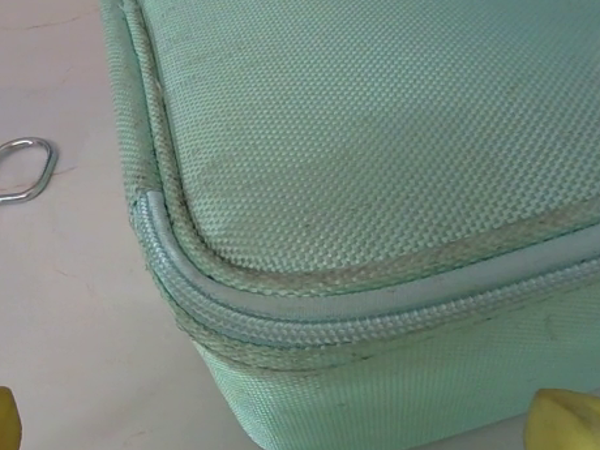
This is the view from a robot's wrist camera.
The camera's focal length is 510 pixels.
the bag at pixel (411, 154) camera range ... 106 mm
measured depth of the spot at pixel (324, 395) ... 115 mm
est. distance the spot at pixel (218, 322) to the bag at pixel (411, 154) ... 51 mm
